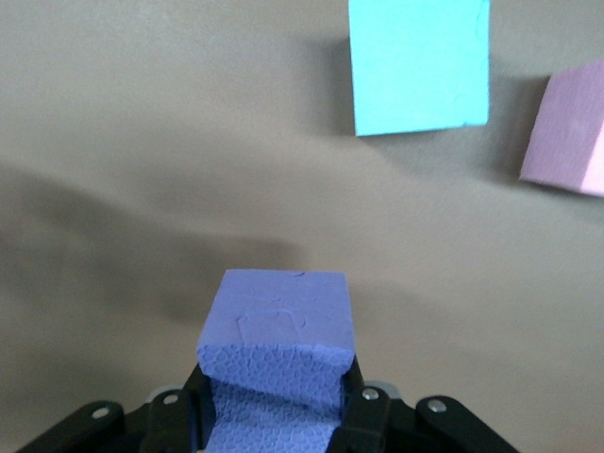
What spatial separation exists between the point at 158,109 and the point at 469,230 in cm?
21.5

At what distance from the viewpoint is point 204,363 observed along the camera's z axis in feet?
0.424

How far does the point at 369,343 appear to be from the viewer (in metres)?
0.257

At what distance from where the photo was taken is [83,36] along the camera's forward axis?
23.1 centimetres

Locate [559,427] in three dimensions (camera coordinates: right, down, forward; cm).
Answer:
(17.9, 14.1, 25.5)

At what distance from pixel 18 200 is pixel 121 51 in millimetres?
134

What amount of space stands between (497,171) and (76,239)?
0.291 meters

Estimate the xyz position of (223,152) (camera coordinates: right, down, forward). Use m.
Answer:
(-0.053, -0.049, 0.238)

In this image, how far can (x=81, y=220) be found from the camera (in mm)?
261

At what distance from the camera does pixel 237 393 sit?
13.2 centimetres

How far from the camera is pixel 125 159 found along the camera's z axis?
0.810ft

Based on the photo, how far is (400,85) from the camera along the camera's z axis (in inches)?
6.33

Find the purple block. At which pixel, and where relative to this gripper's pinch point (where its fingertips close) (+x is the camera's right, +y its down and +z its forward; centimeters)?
(276,363), offset (0.1, -1.2, -3.6)

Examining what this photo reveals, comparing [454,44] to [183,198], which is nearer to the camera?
[454,44]

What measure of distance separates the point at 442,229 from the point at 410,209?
0.97 inches

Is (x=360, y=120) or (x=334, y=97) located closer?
(x=360, y=120)

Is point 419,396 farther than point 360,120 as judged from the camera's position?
Yes

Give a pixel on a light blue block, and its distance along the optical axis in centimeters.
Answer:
(419, 63), 15.8 centimeters

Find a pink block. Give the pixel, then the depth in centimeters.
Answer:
[566, 132], 18.0 centimeters

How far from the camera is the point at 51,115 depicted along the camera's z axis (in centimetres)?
24.6
